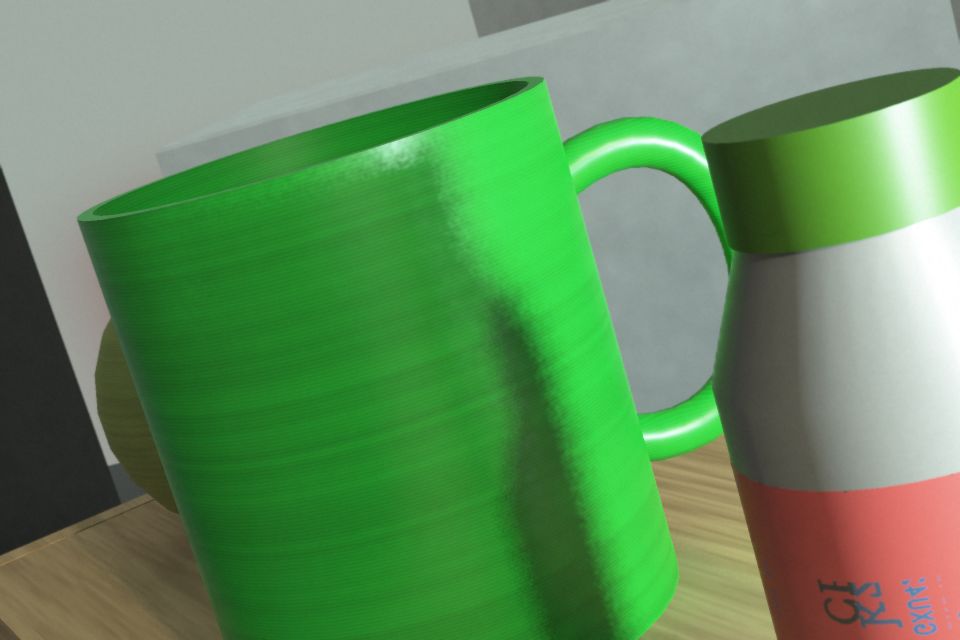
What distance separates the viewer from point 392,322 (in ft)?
0.828

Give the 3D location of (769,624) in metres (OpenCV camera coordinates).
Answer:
(0.051, 0.054, 0.271)

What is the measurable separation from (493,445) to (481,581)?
0.93 inches

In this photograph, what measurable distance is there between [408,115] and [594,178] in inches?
2.00

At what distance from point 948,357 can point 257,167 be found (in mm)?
196

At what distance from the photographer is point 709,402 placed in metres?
0.309

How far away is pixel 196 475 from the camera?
0.272 m

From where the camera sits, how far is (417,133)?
25.1 cm

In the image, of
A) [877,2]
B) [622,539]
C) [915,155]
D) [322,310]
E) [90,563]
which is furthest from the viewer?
[877,2]

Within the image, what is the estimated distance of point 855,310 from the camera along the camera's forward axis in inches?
6.54

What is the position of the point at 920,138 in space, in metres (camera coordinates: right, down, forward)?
(0.047, -0.019, 0.165)

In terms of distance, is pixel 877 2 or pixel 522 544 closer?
pixel 522 544

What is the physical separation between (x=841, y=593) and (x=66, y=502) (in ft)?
7.504

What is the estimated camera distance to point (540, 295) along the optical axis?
10.47 inches

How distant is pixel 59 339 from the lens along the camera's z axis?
2.309 meters

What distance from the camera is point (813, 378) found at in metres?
0.168

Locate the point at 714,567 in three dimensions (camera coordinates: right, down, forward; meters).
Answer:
(0.046, 0.048, 0.301)

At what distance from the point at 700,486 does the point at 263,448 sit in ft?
0.400

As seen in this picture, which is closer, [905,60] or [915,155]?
[915,155]

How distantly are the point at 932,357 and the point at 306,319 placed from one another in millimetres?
116

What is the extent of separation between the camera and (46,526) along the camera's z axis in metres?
2.359

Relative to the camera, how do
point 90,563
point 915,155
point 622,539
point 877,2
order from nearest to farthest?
point 915,155 < point 622,539 < point 90,563 < point 877,2
